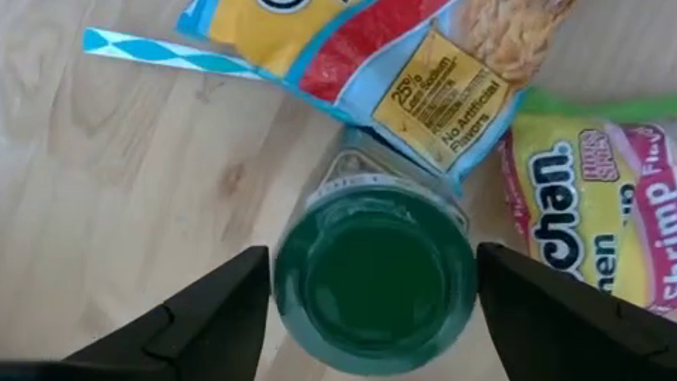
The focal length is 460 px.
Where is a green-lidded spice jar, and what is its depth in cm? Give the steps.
Location: (376, 279)
Endpoints: (294, 212), (466, 323)
Size in the image = √((466 - 294)² + (323 - 212)²) = 205 px
True size ≈ 4.1 cm
Depth = focal length × true size / size in the image = 460 × 4.1 / 205 = 9.2 cm
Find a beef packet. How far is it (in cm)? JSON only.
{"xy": [438, 3], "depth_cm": 14.1}
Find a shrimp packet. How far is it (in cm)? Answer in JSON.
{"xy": [644, 238], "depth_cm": 14.8}
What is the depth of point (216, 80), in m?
0.19
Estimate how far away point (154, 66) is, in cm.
19.3
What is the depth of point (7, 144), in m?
0.20
